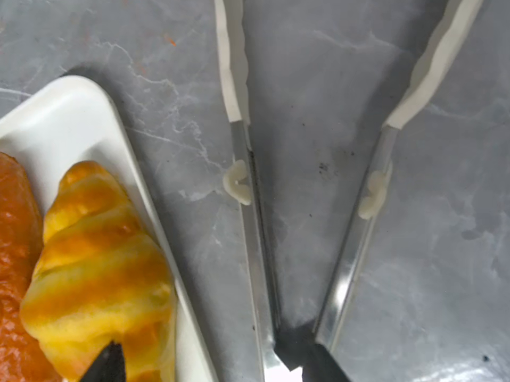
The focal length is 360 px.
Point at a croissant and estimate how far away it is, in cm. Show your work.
Location: (99, 296)
Opposite edges: (48, 359), (172, 282)
Span in the image = √((172 − 48)² + (359 − 282)²) = 146 px
True span ≈ 6.8 cm
Distance = focal length × true span ÷ span in the image = 360 × 6.8 ÷ 146 = 16.8 cm
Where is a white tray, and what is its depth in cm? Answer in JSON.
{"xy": [64, 125], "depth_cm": 23.8}
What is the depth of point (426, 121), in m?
0.17
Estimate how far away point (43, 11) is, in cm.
25.8
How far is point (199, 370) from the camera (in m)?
0.19
